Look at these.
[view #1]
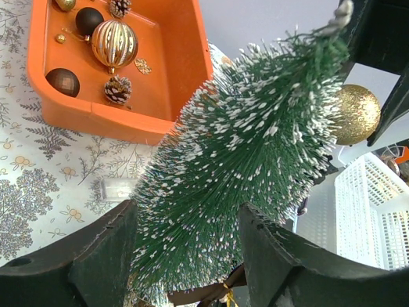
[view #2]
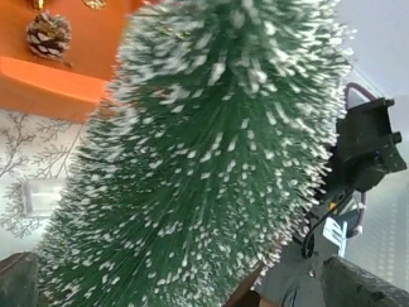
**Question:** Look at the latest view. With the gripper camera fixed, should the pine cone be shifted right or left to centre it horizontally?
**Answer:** right

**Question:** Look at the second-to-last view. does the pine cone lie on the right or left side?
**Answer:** left

